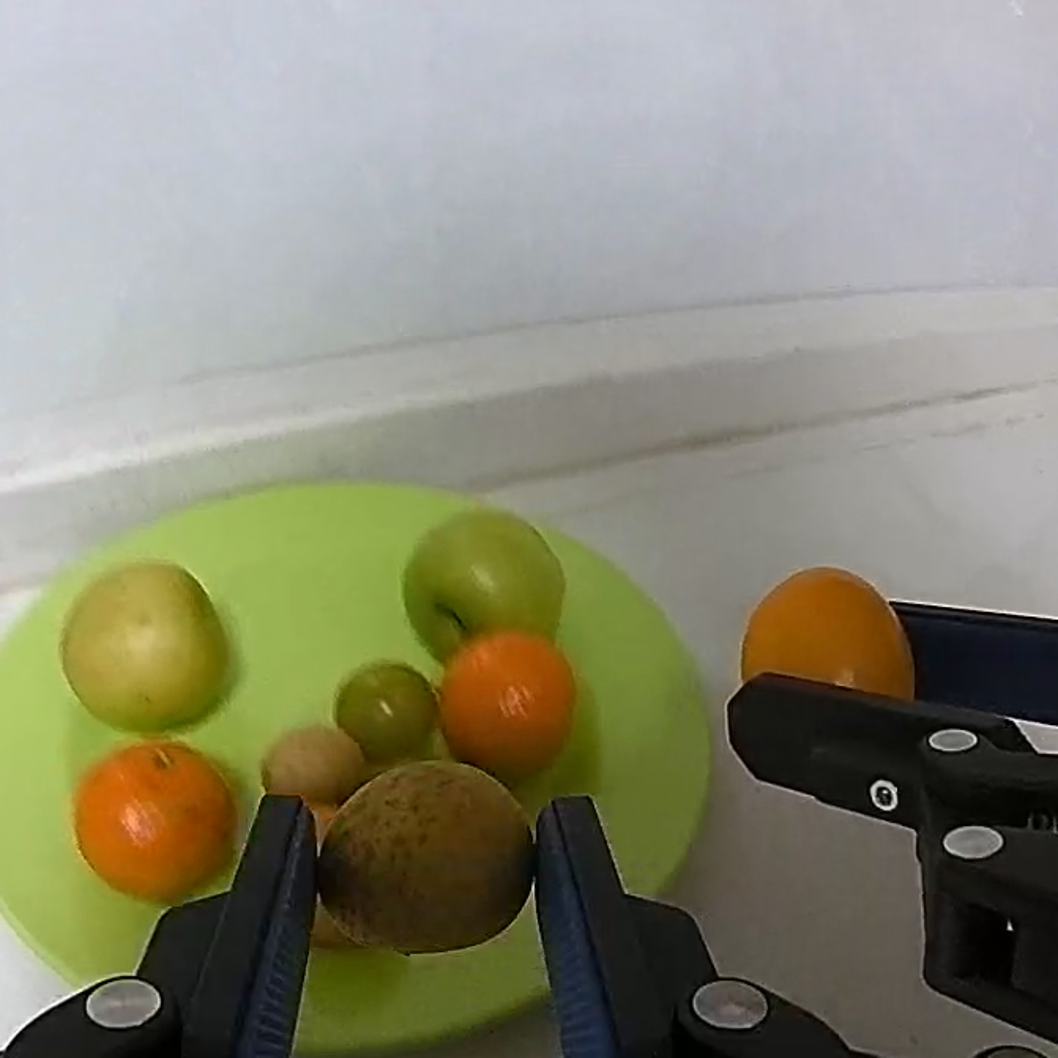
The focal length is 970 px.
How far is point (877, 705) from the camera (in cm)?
13.3
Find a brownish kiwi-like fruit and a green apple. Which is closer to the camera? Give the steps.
Brownish kiwi-like fruit: pixel (431, 847), depth ≈ 11.4 cm
Green apple: pixel (483, 569), depth ≈ 28.3 cm
Comparison: 11.4 < 28.3
Closer to the camera: brownish kiwi-like fruit
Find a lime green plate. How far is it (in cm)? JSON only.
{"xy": [298, 569], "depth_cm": 34.0}
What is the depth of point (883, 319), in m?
0.440
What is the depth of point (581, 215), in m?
0.360
